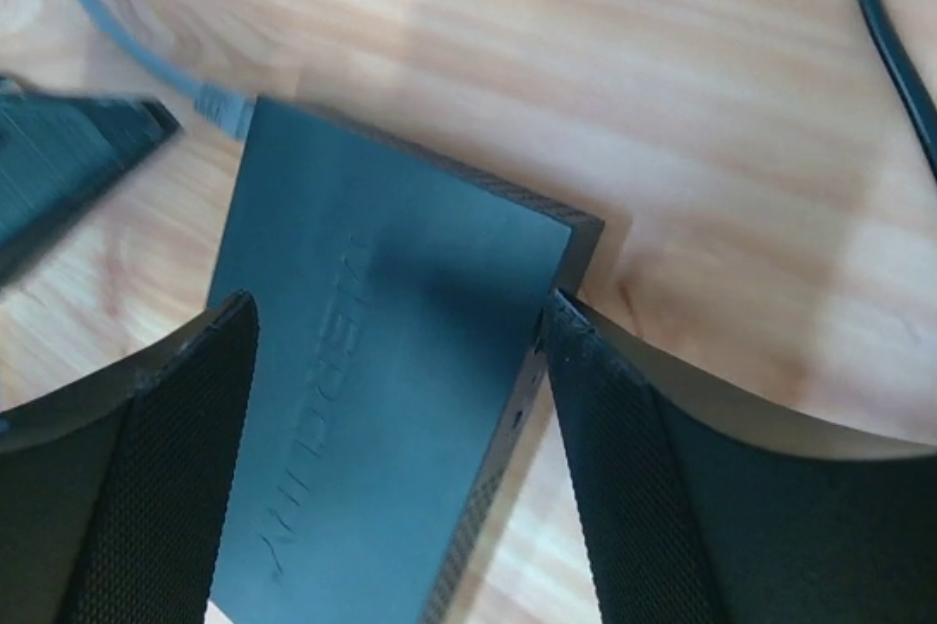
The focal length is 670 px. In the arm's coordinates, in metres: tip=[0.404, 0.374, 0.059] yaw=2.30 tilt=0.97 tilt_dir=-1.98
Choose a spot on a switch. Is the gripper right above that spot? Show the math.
Switch: at (379, 380)
Going straight down, the gripper lands at: (433, 304)
Offset right in the image ≈ -0.016 m
Offset up in the image ≈ -0.021 m
Image right, in the arm's axes = (cos(yaw), sin(yaw)) = (cos(2.30), sin(2.30)) = (-0.666, 0.746)
Image up, in the arm's axes = (-sin(yaw), cos(yaw)) = (-0.746, -0.666)
Move = offset right × image right + offset up × image up = -0.016 × (-0.666, 0.746) + (-0.021) × (-0.746, -0.666) = (0.026, 0.002) m
New position = tip + move = (0.404, 0.374) + (0.026, 0.002) = (0.430, 0.376) m
Length of the move = √(0.026² + 0.002²) = 0.026 m
Lined up (within 0.02 m)? 0.026 ≥ 0.02, so no
